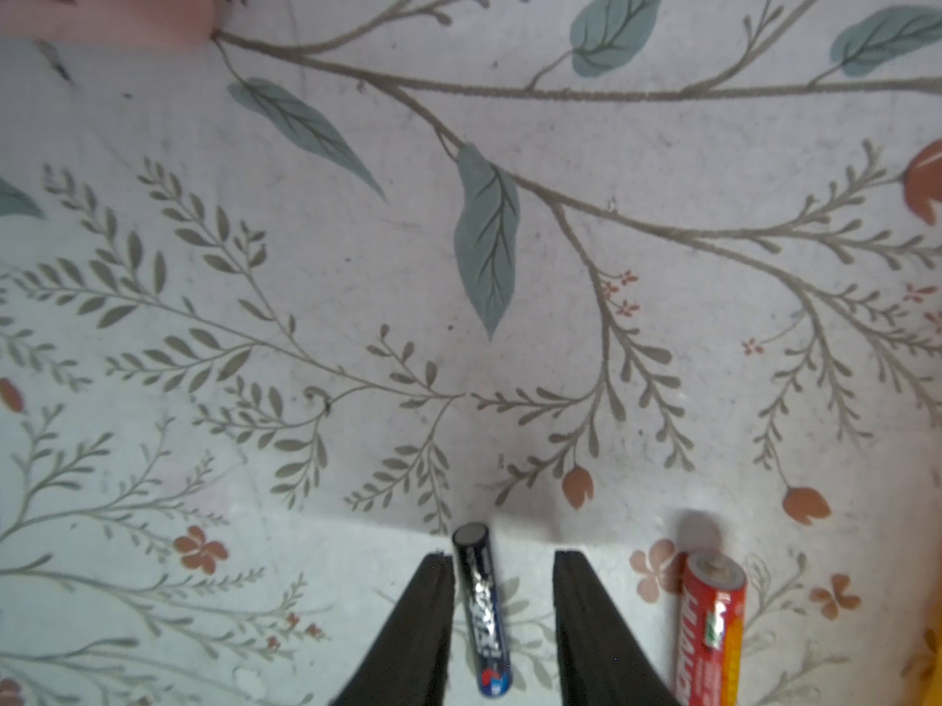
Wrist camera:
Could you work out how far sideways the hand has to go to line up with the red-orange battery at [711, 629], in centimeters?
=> 4.7 to the right
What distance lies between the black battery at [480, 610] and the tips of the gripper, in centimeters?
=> 2.1
